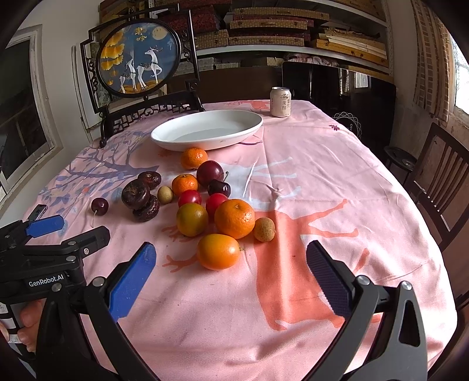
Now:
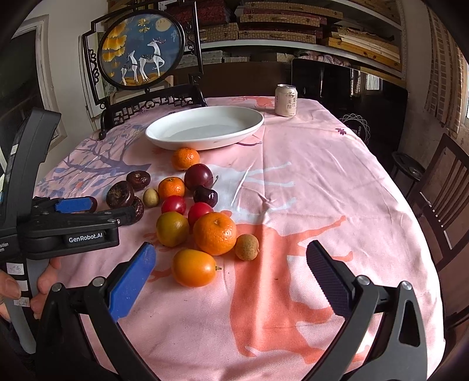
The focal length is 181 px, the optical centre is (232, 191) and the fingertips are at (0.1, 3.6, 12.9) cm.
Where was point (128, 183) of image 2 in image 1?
[143, 181]
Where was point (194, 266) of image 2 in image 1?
[220, 249]
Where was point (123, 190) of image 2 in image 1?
[139, 187]
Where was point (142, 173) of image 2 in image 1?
[152, 173]
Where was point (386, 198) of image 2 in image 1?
[382, 182]
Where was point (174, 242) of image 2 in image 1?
[196, 231]
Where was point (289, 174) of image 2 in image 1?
[291, 167]
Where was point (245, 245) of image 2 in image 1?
[264, 226]
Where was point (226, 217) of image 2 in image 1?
[245, 202]
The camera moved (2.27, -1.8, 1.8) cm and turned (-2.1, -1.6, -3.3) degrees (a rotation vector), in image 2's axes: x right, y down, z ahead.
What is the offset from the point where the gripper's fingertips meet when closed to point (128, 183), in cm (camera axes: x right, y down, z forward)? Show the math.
Same point in image 1: (143, 181)
Lens distortion: too large to triangulate
Depth by eye: about 20.5 cm
Right of the camera: about -13.3 cm
Down from the camera: about -1.0 cm
Offset = (right, down, depth) - fingertips = (-13.3, -1.0, 20.5) - (0.1, 3.6, 12.9) = (-13.4, -4.6, 7.6) cm
Would closing now pinch that exact spot? no
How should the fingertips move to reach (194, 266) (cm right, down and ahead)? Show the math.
Same point in image 1: (220, 249)
Lens distortion: too large to triangulate
Depth by eye: about 13.6 cm
Right of the camera: about -3.1 cm
Down from the camera: about 6.1 cm
Offset = (right, down, depth) - fingertips = (-3.1, 6.1, 13.6) - (0.1, 3.6, 12.9) = (-3.2, 2.5, 0.7) cm
Would closing now pinch that exact spot? no
